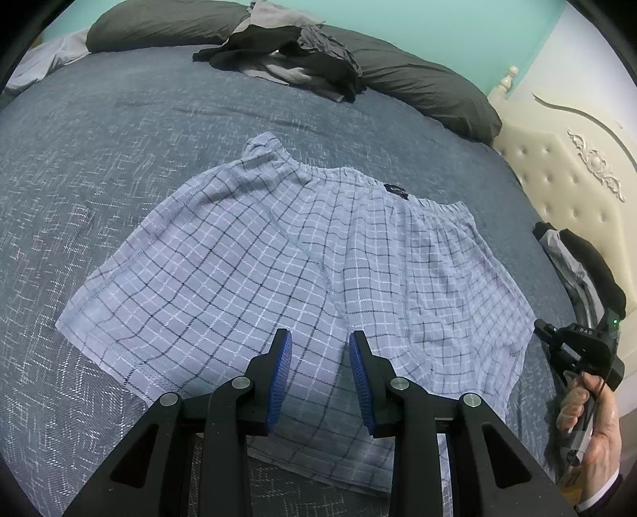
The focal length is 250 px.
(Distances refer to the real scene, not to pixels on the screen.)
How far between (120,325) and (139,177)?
0.406ft

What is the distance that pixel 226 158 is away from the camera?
19.6 centimetres

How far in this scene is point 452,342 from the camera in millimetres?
175

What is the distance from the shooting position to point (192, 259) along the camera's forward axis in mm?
137

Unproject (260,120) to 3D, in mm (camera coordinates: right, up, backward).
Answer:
(-74, 188, -261)

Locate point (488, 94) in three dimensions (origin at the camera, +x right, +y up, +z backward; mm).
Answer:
(939, 984, -855)

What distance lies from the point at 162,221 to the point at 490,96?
157.8cm

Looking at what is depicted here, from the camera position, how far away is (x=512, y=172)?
805 mm

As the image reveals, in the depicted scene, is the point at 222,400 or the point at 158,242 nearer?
the point at 222,400

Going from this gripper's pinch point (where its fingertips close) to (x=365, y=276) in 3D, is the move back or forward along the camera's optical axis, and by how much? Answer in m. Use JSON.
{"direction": "forward", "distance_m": 0.035}

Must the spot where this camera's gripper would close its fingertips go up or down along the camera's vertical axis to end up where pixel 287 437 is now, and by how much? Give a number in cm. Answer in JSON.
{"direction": "down", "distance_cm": 4.8}

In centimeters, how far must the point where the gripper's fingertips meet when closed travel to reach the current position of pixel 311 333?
0.8

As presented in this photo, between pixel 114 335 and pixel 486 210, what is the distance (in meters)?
0.584

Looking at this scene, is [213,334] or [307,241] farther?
[307,241]

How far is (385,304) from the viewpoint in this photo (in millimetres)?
160

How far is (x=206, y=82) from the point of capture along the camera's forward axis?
0.957ft

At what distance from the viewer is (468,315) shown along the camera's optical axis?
0.203 m

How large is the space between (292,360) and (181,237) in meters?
0.103

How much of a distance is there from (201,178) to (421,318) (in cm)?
19.6

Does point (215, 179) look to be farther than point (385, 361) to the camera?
Yes

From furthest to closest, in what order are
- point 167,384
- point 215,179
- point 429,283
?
point 429,283, point 215,179, point 167,384

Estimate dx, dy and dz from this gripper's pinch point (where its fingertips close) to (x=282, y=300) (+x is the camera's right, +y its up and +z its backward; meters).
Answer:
(-0.023, 0.017, -0.015)

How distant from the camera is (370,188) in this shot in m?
0.219

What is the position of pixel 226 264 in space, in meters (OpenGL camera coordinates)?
(-0.058, 0.004, -0.145)

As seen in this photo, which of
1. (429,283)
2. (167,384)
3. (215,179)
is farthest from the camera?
(429,283)

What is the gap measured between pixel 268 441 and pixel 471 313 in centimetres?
21.0

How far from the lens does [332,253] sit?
17.5 centimetres
